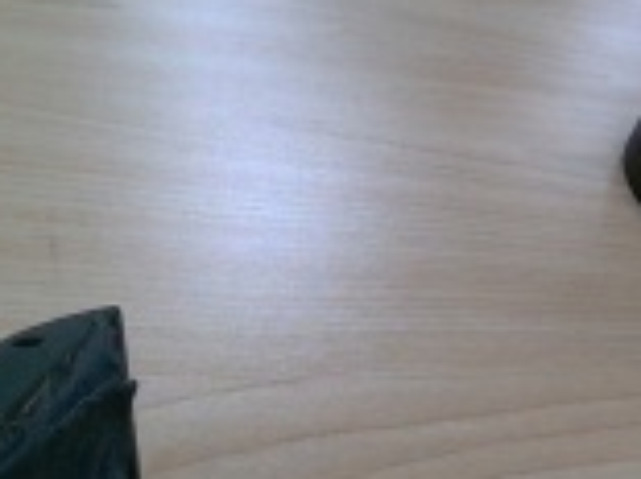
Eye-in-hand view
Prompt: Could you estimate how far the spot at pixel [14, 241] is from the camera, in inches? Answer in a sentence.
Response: Relative to the camera, the spot at pixel [14, 241] sits at a depth of 7.3 inches.

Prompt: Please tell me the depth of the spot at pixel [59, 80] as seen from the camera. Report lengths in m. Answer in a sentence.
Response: The spot at pixel [59, 80] lies at roughly 0.235 meters from the camera.

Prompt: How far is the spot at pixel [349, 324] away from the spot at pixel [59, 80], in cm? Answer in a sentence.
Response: The distance separating the spot at pixel [349, 324] and the spot at pixel [59, 80] is roughly 10.1 centimeters.

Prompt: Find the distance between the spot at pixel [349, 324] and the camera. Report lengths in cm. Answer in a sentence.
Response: The distance from the camera to the spot at pixel [349, 324] is 18.9 centimeters.

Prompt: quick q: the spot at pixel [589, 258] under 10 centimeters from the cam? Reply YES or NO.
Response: NO

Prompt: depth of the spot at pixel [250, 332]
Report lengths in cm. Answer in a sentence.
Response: From the lens, the spot at pixel [250, 332] is about 18.0 centimeters away.

